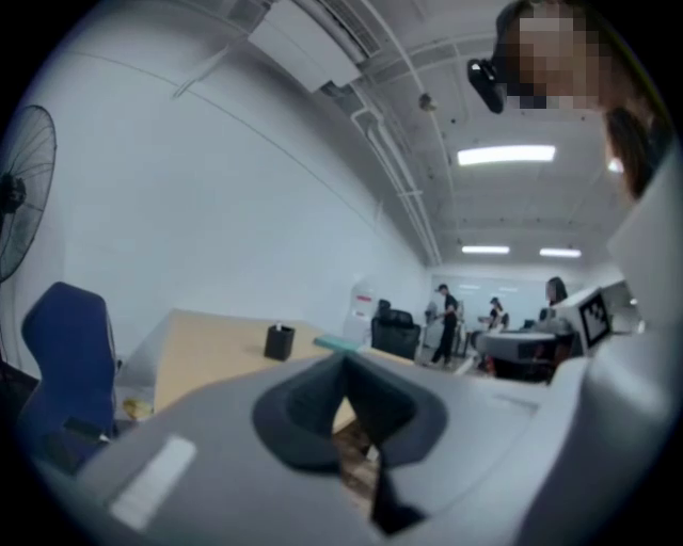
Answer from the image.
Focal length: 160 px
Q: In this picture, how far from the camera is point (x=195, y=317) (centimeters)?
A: ~67.3 centimeters
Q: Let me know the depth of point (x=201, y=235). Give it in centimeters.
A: ~76.5 centimeters
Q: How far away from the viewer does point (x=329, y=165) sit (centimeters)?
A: ~153.1 centimeters
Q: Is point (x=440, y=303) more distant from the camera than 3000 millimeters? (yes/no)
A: yes
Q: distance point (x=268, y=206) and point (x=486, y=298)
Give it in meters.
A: ~5.686 meters
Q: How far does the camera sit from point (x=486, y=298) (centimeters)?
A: ~381.9 centimeters
